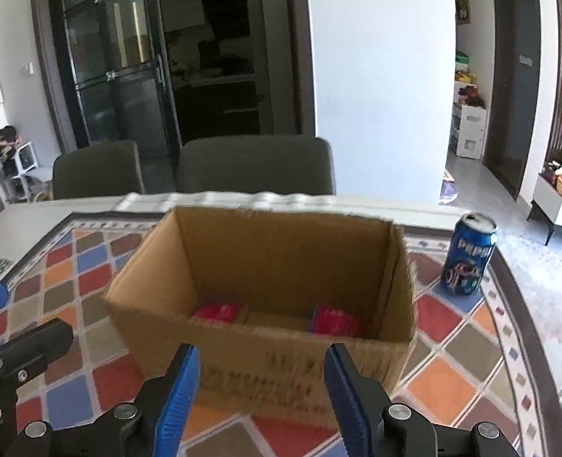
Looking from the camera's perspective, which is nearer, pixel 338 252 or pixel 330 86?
pixel 338 252

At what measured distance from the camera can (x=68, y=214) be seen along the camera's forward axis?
70.3 centimetres

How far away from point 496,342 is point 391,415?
0.36 m

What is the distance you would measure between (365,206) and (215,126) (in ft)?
10.11

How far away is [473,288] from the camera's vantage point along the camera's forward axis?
377 millimetres

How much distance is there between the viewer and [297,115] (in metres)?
1.35

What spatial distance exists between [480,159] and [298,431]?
3.63 metres

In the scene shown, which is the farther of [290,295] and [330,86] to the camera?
[330,86]

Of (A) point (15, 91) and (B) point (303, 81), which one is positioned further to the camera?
(A) point (15, 91)

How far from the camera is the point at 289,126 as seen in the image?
1516 mm

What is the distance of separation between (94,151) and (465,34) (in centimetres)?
409.2

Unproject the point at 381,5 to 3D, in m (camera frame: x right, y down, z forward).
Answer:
(0.402, -0.887, 0.981)

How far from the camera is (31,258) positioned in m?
0.54

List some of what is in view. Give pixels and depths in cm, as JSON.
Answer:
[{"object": "cardboard box", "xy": [273, 377], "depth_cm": 20.7}, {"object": "blue can", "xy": [468, 255], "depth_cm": 35.6}]

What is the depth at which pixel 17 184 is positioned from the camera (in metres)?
1.58

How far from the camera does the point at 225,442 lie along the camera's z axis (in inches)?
9.73

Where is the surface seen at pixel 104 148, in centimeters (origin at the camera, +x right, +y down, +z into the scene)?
(-52.6, -25.5, 83.6)

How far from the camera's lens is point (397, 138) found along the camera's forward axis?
126.9 centimetres
